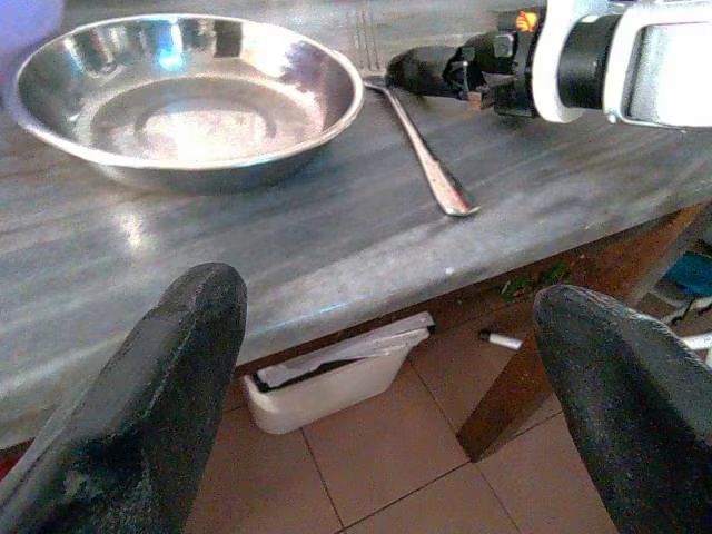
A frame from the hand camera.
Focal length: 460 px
Q: Compute the depth of the surface at (690, 388) in camera coordinates. Tell me briefly.
A: Estimated at 6.2 cm.
Q: Distance of the surface at (550, 361) from the lens? Tell me briefly.
A: The surface at (550, 361) sits about 9.4 cm away.
Q: What depth does the camera see the surface at (673, 367) at? Tell me briefly.
A: It's about 6.5 cm away.
Q: Would you say the surface at (644, 385) or the surface at (152, 102) is farther from the camera? Tell me briefly.
A: The surface at (152, 102) is the more distant one.
Q: How far would I have to move to get from the surface at (305, 236) to the surface at (673, 367) in a straight line? Tell me briefly.
A: Looks like 14.8 cm.
Q: Depth to the surface at (48, 91), please. Tell me briefly.
A: About 21.1 cm from the camera.
Q: I'm checking: the surface at (305, 236) further than 40 cm from the camera? Reply YES or NO.
A: NO
Q: Give the 3D distance separating the surface at (644, 385) and the surface at (152, 102). Tell me briefly.
A: Around 25.8 cm.
